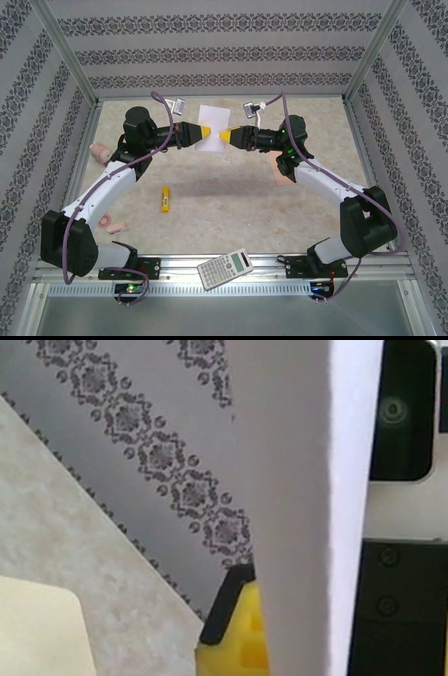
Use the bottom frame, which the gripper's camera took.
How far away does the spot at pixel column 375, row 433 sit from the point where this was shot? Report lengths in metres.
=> Roughly 0.180 metres
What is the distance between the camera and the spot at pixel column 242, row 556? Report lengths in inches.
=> Roughly 31.2 inches
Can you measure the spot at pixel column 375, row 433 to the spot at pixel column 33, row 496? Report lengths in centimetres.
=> Roughly 56.3 centimetres
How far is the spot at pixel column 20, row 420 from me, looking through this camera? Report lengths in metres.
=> Roughly 0.772 metres
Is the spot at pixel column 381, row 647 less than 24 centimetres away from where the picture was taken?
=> Yep
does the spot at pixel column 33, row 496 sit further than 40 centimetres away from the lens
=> Yep
